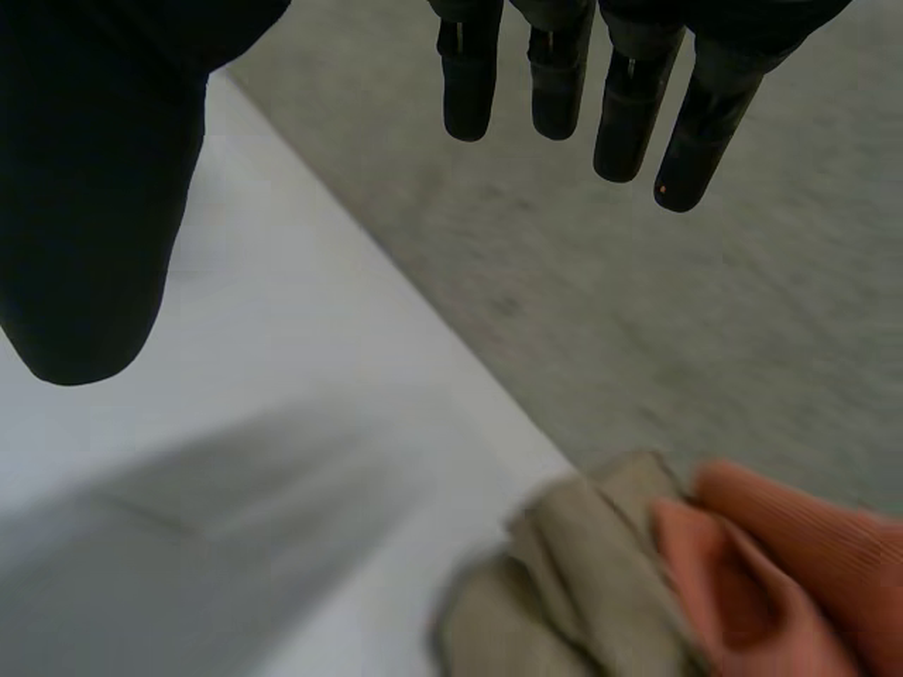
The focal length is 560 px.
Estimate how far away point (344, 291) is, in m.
0.507
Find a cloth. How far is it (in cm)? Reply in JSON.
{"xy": [579, 600], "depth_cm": 22.1}
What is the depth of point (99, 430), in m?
0.214
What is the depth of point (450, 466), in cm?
41.5
